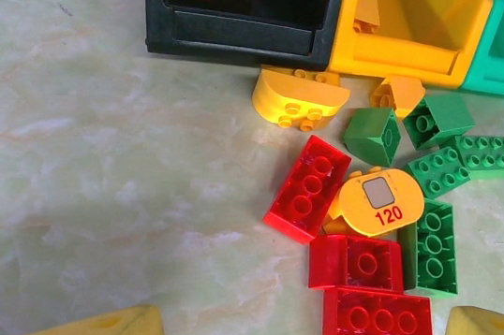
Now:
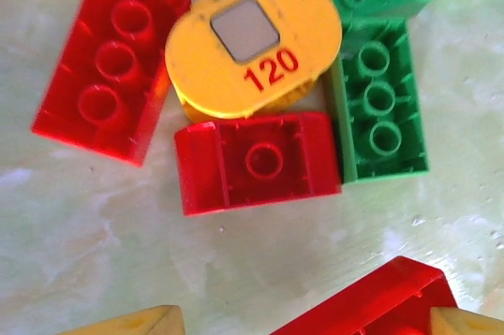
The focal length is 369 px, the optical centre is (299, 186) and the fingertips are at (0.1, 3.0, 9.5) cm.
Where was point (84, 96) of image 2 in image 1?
[295, 199]
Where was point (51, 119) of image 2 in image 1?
[278, 207]
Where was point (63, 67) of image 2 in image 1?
[288, 182]
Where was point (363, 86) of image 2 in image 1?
[425, 235]
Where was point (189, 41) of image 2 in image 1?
[351, 190]
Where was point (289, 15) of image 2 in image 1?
[400, 190]
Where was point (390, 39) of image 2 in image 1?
[441, 213]
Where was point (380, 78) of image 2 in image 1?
[435, 233]
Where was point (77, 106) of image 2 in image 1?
[291, 203]
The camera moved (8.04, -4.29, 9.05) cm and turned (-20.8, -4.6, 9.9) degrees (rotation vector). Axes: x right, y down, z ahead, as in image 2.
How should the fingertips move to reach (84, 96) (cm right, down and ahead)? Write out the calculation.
In image 1: (295, 199)
Lens distortion: small
With the camera's turn undone = (295, 199) rotated by (20.8, 4.6, -9.9) degrees = (316, 59)
Shift in x = 316 - 84 = 232 px
Pixels from centre = 316 - 299 = 17 px
Depth = (focal length · move right - pixels from centre · move ahead) / shift = (369 · 8.04 - 17 · 9.05) / 232 = (2966.76 - 153.85) / 232 = 2812.91 / 232 = 12.1 cm
Right of the camera = (x - centre x) · depth / focal length = (84 - 299) · 12.1 / 369 = -7.1 cm
Down from the camera = (y - centre y) · depth / focal length = (96 - 186) · 12.1 / 369 = -3.0 cm
Offset = (right, down, depth) - fingertips = (-7.1, -3.0, 12.1) - (0.1, 3.0, 9.5) = (-7.2, -6.0, 2.6) cm
Between the fingers? no
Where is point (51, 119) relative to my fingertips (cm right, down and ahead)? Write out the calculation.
In image 1: (278, 207)
Lens distortion: small
With the camera's turn undone = (278, 207) rotated by (20.8, 4.6, -9.9) degrees = (300, 71)
Shift in x = 300 - 51 = 249 px
Pixels from centre = 300 - 299 = 1 px
Depth = (focal length · move right - pixels from centre · move ahead) / shift = (369 · 8.04 - 1 · 9.05) / 249 = (2966.76 - 9.05) / 249 = 2957.71 / 249 = 11.9 cm
Right of the camera = (x - centre x) · depth / focal length = (51 - 299) · 11.9 / 369 = -8.0 cm
Down from the camera = (y - centre y) · depth / focal length = (119 - 186) · 11.9 / 369 = -2.2 cm
Offset = (right, down, depth) - fingertips = (-8.0, -2.2, 11.9) - (0.1, 3.0, 9.5) = (-8.1, -5.2, 2.4) cm
Between the fingers? no
